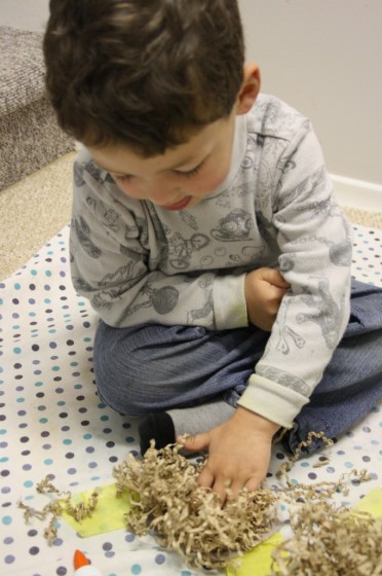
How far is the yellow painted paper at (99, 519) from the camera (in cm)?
75.2
